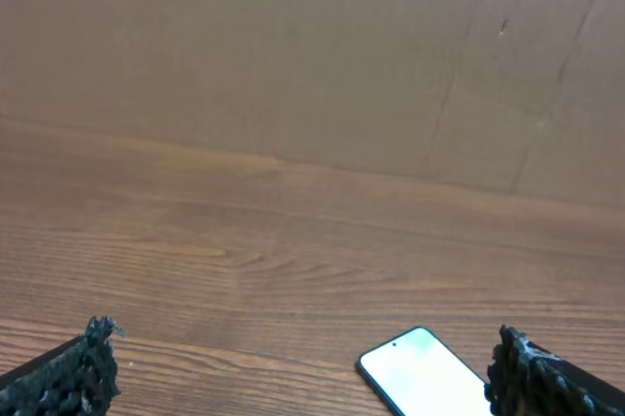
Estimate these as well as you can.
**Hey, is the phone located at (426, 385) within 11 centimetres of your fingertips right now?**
nope

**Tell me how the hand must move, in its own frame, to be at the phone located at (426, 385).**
8.5 centimetres to the right, 16.6 centimetres down and 13.2 centimetres forward

